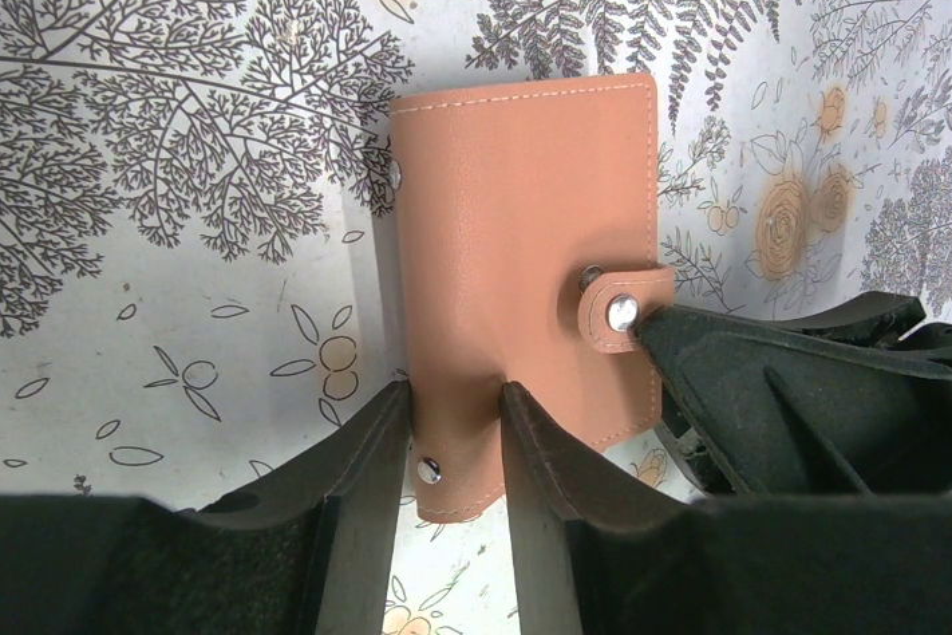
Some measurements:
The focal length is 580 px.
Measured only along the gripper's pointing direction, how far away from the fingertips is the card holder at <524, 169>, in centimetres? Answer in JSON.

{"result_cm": 3.2}

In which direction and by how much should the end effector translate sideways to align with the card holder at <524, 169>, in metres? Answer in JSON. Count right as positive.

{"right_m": 0.017}

